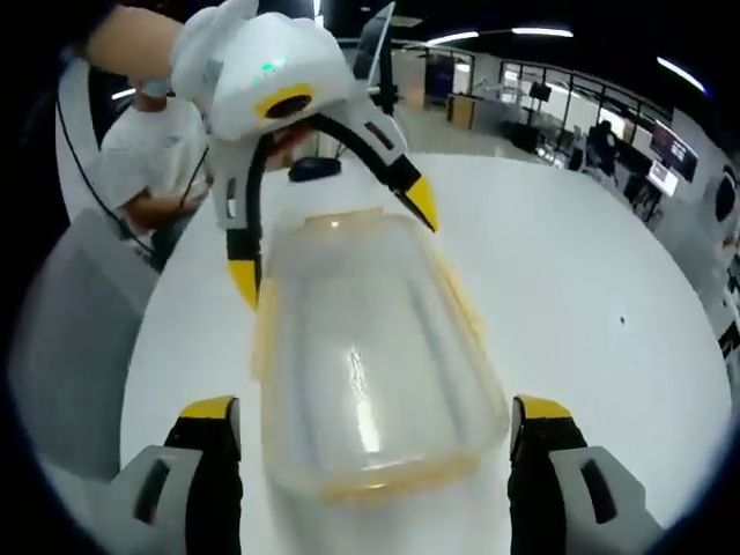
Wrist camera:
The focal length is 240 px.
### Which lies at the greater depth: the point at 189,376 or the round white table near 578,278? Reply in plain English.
It would be the round white table near 578,278.

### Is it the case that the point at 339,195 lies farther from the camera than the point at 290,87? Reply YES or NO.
YES.

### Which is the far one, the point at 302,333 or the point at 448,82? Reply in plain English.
Farther: the point at 448,82

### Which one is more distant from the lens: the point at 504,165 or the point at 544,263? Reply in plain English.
The point at 504,165 is the more distant one.

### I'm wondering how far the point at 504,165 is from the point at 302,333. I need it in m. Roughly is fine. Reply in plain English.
Straight line: 0.59m.

